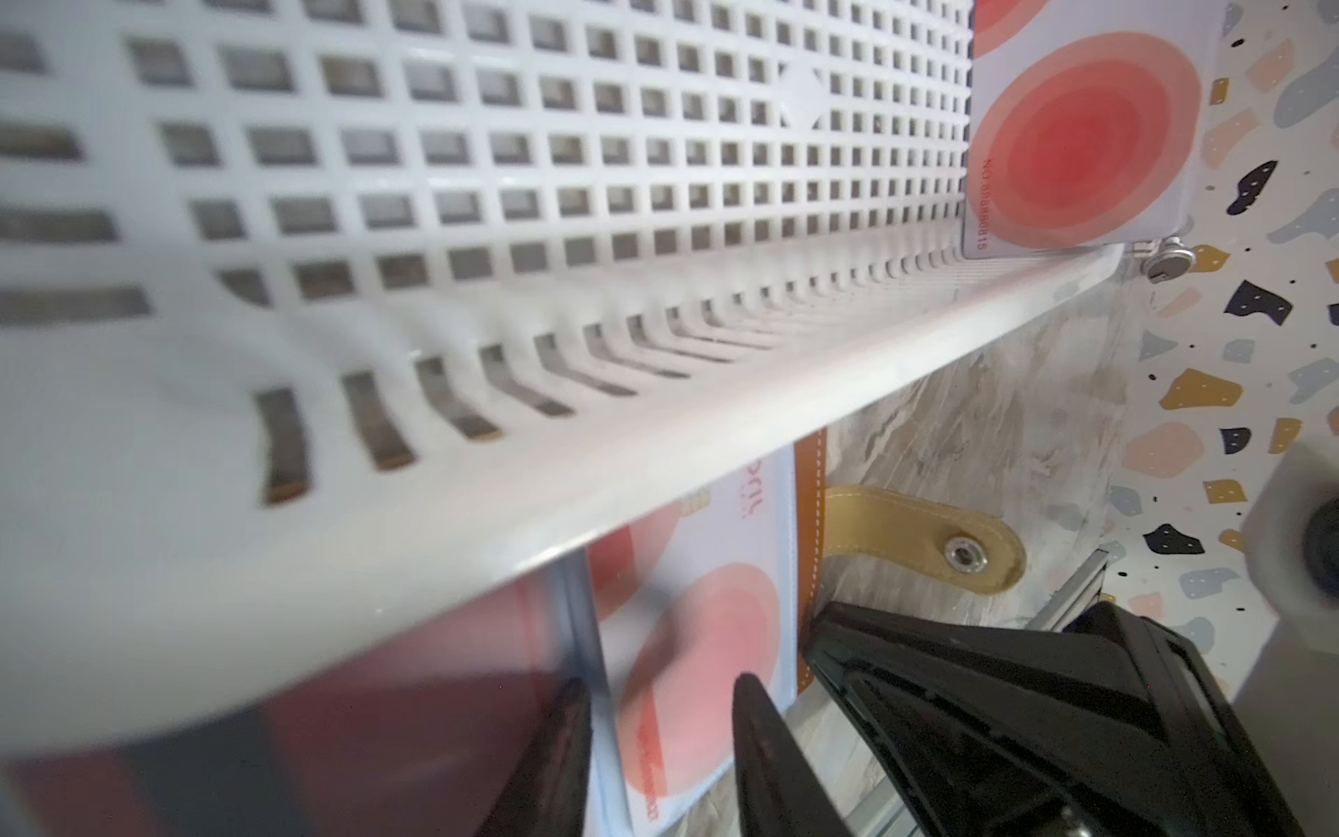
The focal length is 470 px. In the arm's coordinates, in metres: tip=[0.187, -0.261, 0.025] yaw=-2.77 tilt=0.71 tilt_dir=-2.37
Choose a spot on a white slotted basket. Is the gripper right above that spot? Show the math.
White slotted basket: pixel (439, 274)
Where the gripper would land: (640, 694)
Offset right in the image ≈ -0.030 m
Offset up in the image ≈ 0.077 m
Image right, in the arm's axes = (cos(yaw), sin(yaw)) = (cos(-2.77), sin(-2.77)) = (-0.932, -0.363)
Image up, in the arm's axes = (-sin(yaw), cos(yaw)) = (0.363, -0.932)
Move = offset right × image right + offset up × image up = -0.030 × (-0.932, -0.363) + 0.077 × (0.363, -0.932) = (0.056, -0.061) m
Target = tip + move = (0.187, -0.261) + (0.056, -0.061) = (0.243, -0.322) m
Length of the move = √(0.056² + (-0.061)²) = 0.083 m
Lined up (within 0.02 m)? 0.083 ≥ 0.02, so no
